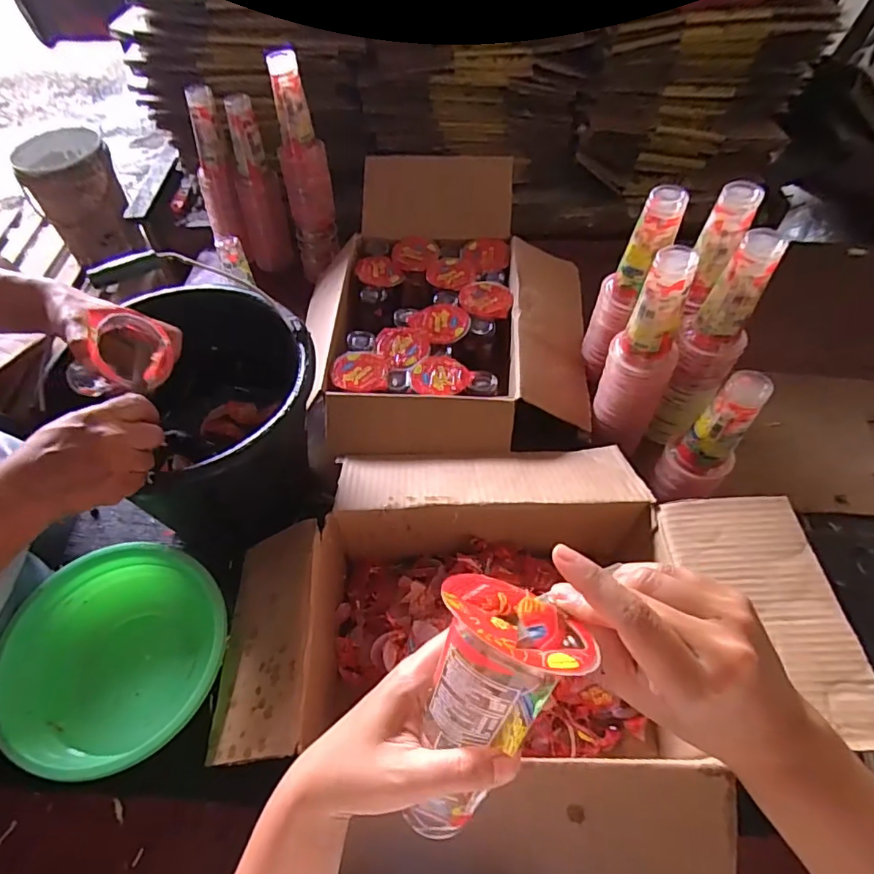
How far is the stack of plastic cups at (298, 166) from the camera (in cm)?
83.7
